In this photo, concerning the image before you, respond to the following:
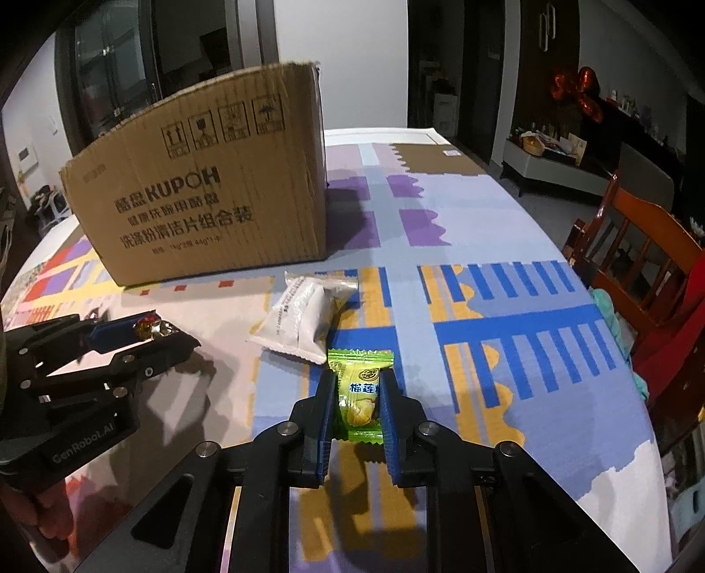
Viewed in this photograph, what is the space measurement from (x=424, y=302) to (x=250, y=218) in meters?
0.136

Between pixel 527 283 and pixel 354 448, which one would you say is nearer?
pixel 354 448

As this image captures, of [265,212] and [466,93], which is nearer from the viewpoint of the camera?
[265,212]

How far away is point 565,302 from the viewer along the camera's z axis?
178 millimetres

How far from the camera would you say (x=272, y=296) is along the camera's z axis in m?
0.196

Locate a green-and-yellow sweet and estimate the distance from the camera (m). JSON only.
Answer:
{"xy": [359, 392], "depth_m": 0.106}

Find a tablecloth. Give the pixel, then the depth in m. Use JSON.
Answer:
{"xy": [507, 335], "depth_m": 0.164}

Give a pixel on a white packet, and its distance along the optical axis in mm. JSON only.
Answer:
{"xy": [304, 318], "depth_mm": 149}

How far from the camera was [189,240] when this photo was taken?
18.2 cm

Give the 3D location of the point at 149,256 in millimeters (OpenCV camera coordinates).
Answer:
(-182, -41, 186)

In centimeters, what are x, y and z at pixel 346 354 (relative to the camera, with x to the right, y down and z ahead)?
(-0.4, 2.3, 12.4)

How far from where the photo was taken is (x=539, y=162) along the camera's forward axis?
5.022ft

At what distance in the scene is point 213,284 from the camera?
0.684ft

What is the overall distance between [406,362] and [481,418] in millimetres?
56

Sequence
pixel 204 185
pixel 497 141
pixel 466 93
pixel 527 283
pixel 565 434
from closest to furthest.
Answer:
pixel 565 434
pixel 204 185
pixel 527 283
pixel 497 141
pixel 466 93

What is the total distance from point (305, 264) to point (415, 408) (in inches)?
6.27

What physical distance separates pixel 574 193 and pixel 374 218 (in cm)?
278.1

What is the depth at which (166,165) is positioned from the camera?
0.131 metres

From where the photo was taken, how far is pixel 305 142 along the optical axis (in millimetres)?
141

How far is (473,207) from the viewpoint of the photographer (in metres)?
0.271
